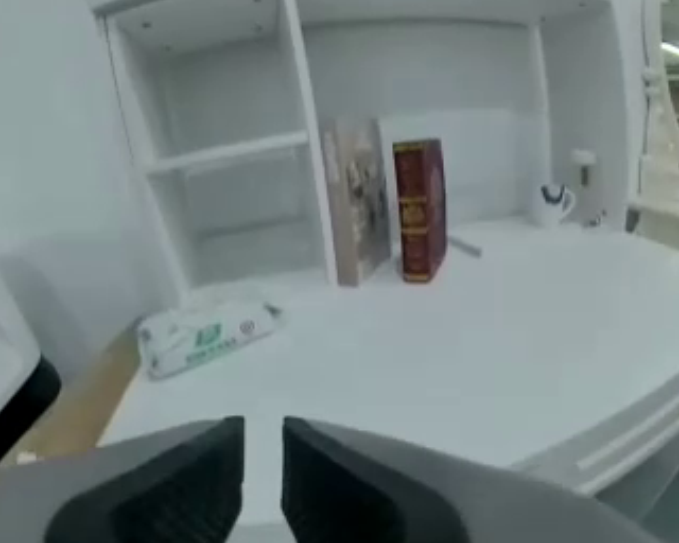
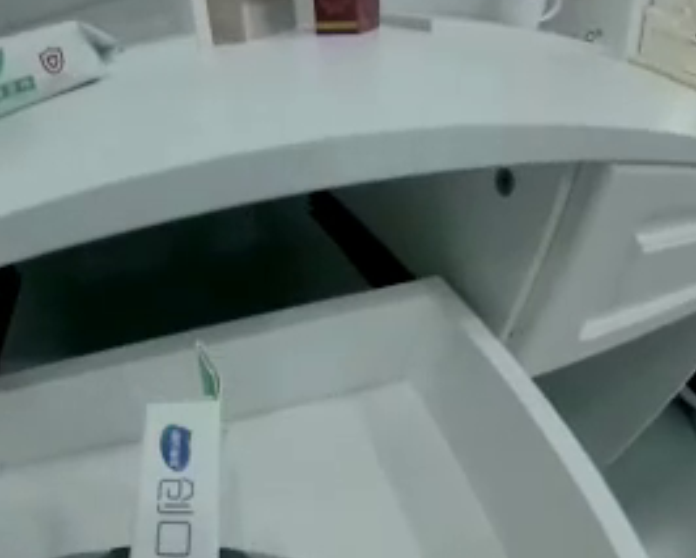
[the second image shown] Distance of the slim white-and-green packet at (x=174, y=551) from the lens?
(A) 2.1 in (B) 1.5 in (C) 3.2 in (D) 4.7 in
C
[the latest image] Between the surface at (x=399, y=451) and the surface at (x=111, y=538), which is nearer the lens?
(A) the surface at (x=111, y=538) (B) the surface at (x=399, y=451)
A
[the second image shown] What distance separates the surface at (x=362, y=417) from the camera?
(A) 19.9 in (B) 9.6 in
B
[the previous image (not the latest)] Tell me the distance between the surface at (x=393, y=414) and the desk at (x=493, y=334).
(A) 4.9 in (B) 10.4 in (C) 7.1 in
C
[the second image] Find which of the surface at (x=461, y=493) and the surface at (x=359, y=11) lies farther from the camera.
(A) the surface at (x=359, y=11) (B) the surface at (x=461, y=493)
A
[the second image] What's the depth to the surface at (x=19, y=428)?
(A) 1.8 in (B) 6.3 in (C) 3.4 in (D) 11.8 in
B
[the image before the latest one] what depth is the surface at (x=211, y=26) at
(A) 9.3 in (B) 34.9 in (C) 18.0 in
C
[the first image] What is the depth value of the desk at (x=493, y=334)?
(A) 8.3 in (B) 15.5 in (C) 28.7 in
B
